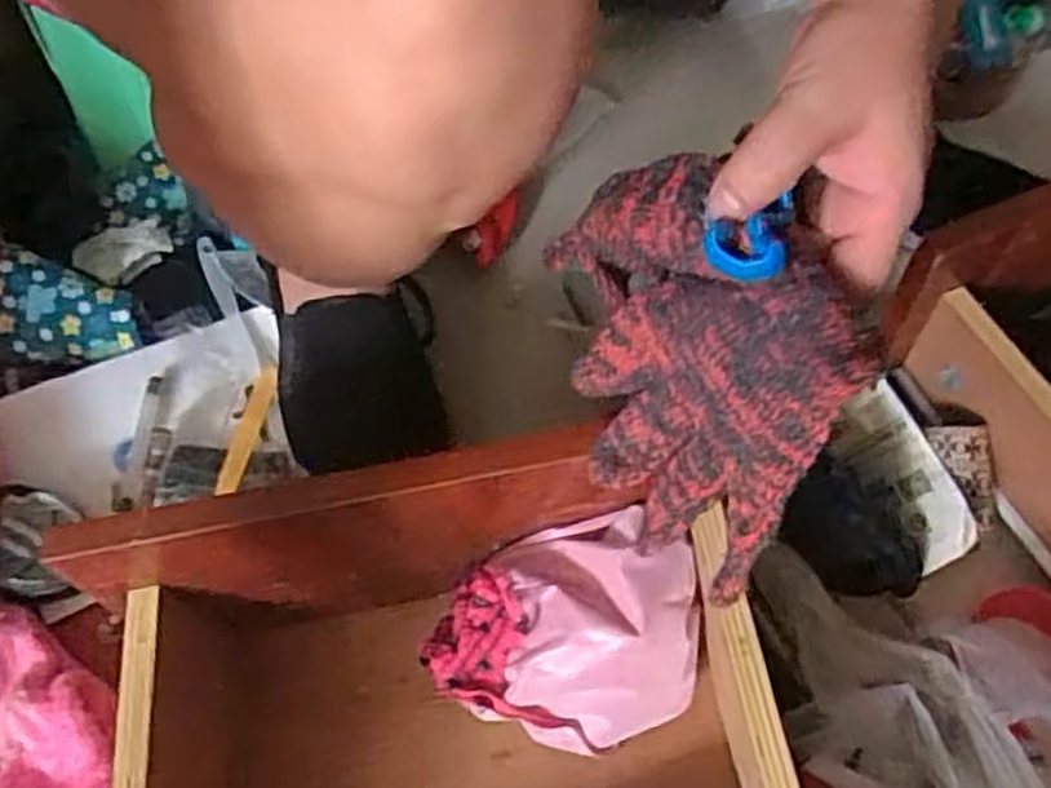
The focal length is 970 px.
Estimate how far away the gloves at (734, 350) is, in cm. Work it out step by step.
Opposite edges: (547, 248), (814, 463)
Real size ≈ 12.9 cm
Apparent size = √((814 − 547)² + (463 − 248)²) = 343 px
Depth = focal length × real size ÷ apparent size = 970 × 12.9 ÷ 343 = 36.5 cm
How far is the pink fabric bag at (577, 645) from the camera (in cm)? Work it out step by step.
Opposite edges: (423, 645), (700, 643)
Real size ≈ 12.7 cm
Apparent size = √((700 − 423)² + (645 − 643)²) = 277 px
Depth = focal length × real size ÷ apparent size = 970 × 12.7 ÷ 277 = 44.5 cm
